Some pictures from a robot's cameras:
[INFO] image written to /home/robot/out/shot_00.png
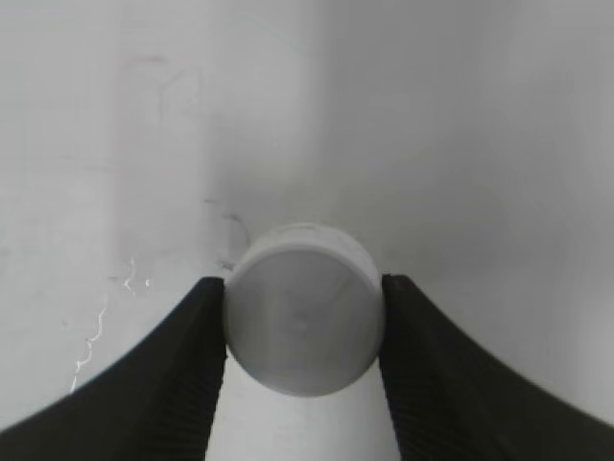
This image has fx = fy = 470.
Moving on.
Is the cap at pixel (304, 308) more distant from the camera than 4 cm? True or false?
true
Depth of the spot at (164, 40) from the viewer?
about 12.8 cm
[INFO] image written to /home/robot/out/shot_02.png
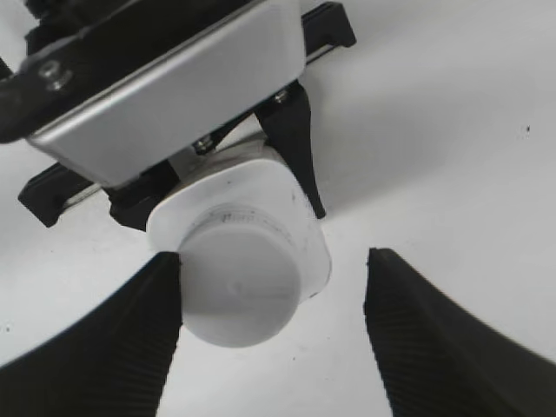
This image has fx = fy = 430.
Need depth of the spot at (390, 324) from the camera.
about 10.1 cm
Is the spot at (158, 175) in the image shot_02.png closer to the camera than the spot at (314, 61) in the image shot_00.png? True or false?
false
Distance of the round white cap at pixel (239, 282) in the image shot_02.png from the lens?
about 12.1 cm
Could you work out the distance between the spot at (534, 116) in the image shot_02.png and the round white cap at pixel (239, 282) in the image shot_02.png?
about 20.0 cm
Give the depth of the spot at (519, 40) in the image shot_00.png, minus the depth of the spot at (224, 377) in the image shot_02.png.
-14.8 cm
